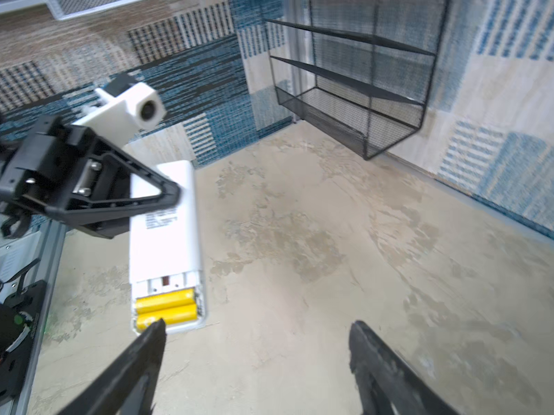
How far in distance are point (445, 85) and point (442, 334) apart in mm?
362

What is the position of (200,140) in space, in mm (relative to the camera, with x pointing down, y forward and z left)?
(-184, 668, 227)

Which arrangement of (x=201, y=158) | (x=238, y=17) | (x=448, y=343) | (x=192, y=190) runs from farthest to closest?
(x=201, y=158), (x=238, y=17), (x=448, y=343), (x=192, y=190)

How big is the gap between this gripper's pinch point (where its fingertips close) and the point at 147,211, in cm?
13.6

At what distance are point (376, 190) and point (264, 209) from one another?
21.9 centimetres

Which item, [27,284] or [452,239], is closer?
[452,239]

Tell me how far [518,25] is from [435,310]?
0.351 meters

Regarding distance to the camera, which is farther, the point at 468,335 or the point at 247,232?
the point at 247,232

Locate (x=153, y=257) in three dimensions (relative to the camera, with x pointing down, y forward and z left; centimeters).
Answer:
(3.5, 16.9, 9.3)

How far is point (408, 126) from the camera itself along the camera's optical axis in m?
0.446

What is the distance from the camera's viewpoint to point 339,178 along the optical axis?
509 millimetres

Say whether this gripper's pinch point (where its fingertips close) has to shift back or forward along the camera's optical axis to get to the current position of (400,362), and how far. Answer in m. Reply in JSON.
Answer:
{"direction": "back", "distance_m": 0.019}

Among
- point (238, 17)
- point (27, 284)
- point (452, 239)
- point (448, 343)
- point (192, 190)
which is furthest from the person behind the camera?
point (238, 17)

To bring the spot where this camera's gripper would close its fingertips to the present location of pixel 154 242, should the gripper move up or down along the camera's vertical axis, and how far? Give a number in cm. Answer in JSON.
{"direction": "up", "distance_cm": 2.4}

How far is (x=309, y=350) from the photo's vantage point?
295mm

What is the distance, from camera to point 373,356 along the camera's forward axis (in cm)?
8.0

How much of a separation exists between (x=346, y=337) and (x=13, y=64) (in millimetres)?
726

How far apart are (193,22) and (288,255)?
534 mm

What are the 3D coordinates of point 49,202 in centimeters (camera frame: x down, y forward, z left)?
(-0.4, 15.6, 16.6)

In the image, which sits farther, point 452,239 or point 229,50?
point 229,50

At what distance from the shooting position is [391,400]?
7.1cm

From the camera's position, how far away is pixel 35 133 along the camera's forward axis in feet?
0.495

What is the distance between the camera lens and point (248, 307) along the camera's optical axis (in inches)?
13.41

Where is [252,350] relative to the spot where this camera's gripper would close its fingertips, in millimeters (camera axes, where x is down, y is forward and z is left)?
(123, 207, 24)

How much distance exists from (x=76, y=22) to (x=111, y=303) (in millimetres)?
508

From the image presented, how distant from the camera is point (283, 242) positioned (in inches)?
16.29

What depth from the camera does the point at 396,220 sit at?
1.357ft
